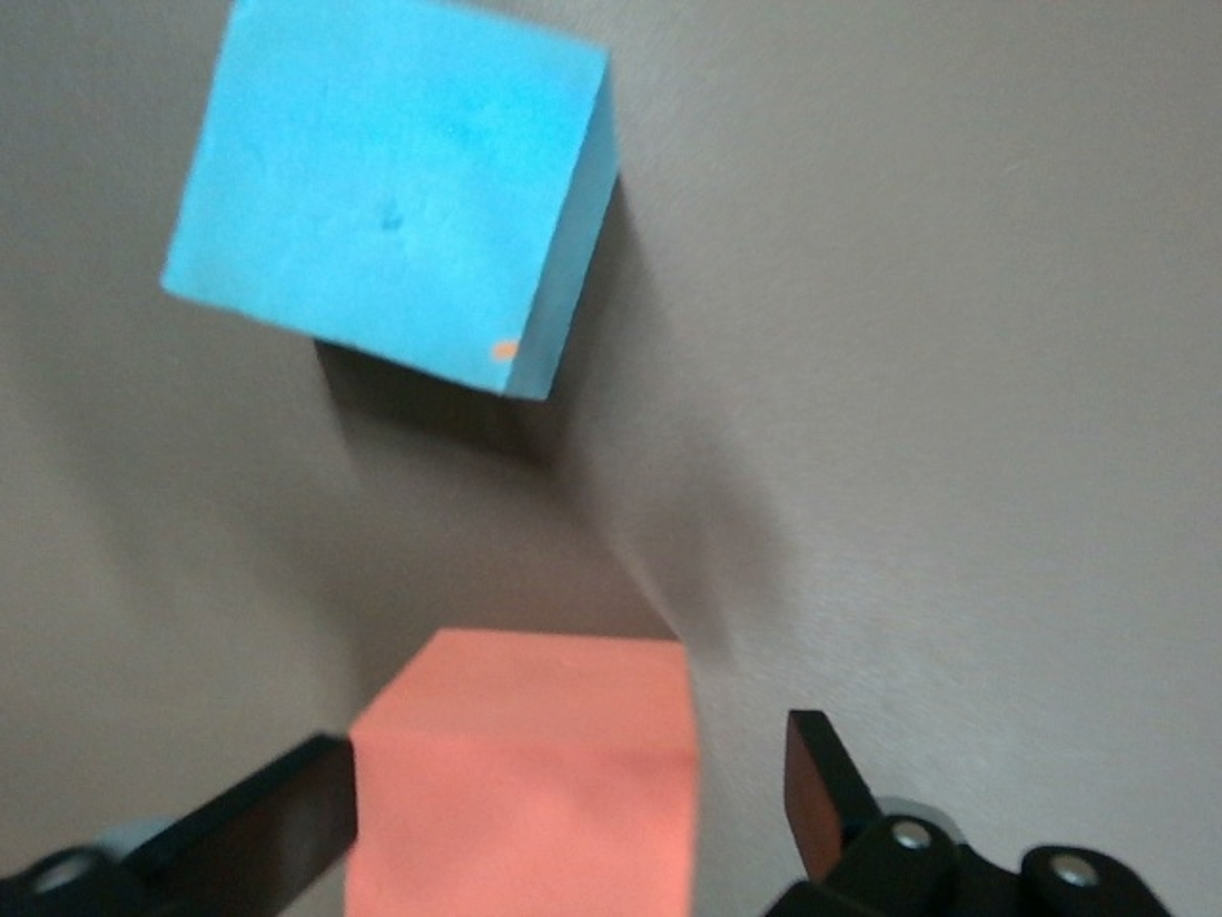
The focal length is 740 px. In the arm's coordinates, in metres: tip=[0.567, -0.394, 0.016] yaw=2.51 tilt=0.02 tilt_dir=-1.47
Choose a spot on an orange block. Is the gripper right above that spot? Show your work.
Orange block: at (520, 772)
Spot straight below the gripper: (570, 746)
Gap right in the picture ≈ -0.005 m
Gap up in the picture ≈ 0.012 m (measured in the arm's xy plane; from this camera angle, the point appears below the landing spot)
Picture right, in the arm's axes = (cos(yaw), sin(yaw)) = (cos(2.51), sin(2.51)) = (-0.807, 0.590)
Picture up, in the arm's axes = (-sin(yaw), cos(yaw)) = (-0.590, -0.807)
Move = gap right × picture right + gap up × picture up = -0.005 × (-0.807, 0.590) + 0.012 × (-0.590, -0.807) = (-0.003, -0.013) m
Target = tip + move = (0.567, -0.394) + (-0.003, -0.013) = (0.564, -0.407) m
Length of the move = √((-0.003)² + (-0.013)²) = 0.013 m
Lined up (within 0.02 m)? 0.013 < 0.02, so yes
